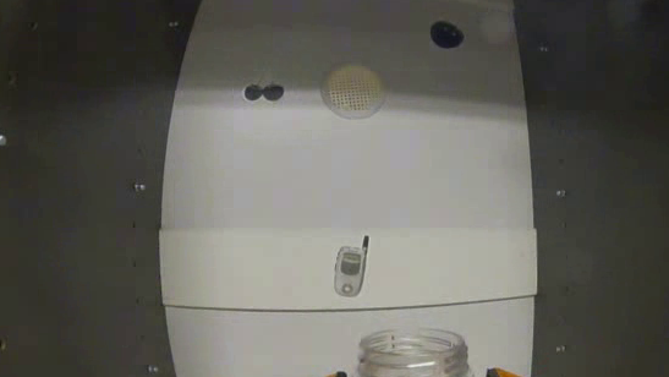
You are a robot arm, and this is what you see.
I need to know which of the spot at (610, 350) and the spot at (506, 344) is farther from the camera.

The spot at (506, 344)

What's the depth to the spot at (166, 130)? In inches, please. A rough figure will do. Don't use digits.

Thirteen inches

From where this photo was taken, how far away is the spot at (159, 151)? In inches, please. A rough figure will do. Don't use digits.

Twelve inches

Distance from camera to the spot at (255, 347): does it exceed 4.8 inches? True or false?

True

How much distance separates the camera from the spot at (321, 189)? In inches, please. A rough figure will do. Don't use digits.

Twelve inches

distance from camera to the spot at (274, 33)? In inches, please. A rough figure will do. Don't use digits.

Thirteen inches

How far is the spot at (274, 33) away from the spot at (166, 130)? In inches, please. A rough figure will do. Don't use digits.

Five inches

